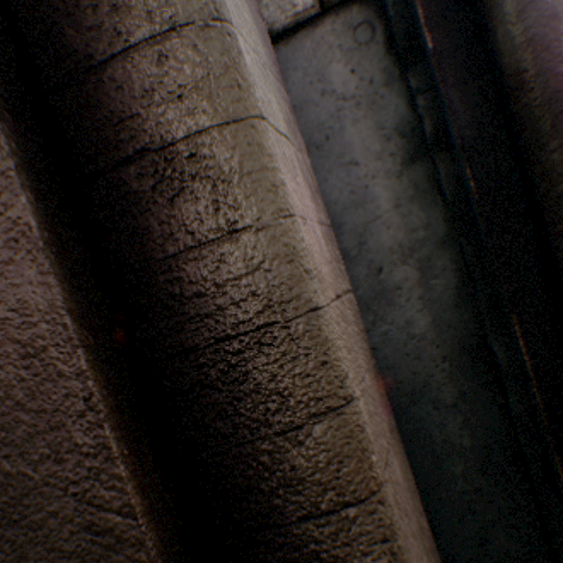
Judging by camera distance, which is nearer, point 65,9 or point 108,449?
point 108,449

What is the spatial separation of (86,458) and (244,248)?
1.01m

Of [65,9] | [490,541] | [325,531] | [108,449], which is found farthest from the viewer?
[490,541]

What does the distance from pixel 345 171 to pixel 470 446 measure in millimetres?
2319

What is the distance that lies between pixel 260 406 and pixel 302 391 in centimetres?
18

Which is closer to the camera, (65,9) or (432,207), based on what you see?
(65,9)

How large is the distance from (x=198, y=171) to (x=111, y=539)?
4.78 ft

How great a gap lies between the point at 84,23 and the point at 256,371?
60.3 inches

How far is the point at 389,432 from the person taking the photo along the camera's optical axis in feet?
9.61

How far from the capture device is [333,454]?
2.16m

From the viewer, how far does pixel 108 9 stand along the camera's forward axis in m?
2.23

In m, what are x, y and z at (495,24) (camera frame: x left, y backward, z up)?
(-1.21, -3.54, 1.44)

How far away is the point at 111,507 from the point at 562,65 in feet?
10.5

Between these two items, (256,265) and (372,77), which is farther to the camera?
(372,77)

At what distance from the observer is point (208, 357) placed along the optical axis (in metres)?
2.19

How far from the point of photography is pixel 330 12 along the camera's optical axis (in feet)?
14.4

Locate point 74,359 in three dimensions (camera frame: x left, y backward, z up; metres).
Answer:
(0.76, -1.90, -0.29)

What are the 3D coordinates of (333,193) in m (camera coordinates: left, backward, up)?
(-0.38, -4.40, 0.63)

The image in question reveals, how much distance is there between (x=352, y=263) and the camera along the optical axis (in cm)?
440

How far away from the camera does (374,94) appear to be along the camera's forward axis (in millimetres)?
4324

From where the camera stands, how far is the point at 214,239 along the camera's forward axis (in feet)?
7.17

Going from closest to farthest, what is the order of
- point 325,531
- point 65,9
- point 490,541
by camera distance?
point 325,531 → point 65,9 → point 490,541

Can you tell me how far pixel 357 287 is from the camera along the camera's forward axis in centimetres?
440
